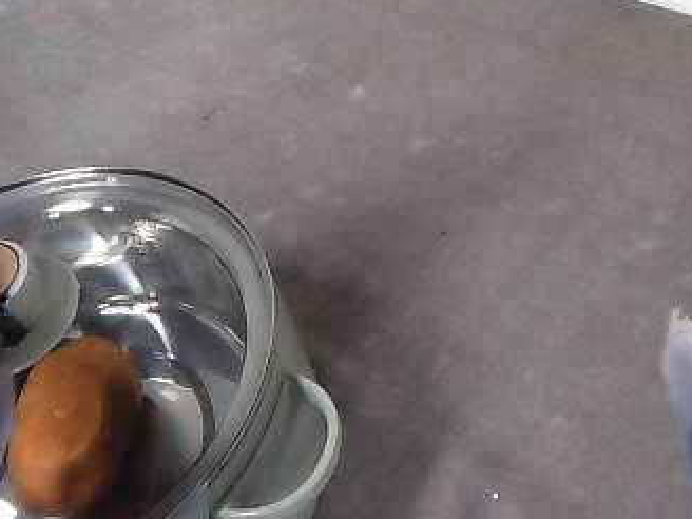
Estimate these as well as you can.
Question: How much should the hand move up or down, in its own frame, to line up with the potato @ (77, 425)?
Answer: 199mm down

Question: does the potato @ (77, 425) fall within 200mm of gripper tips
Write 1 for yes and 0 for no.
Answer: 0

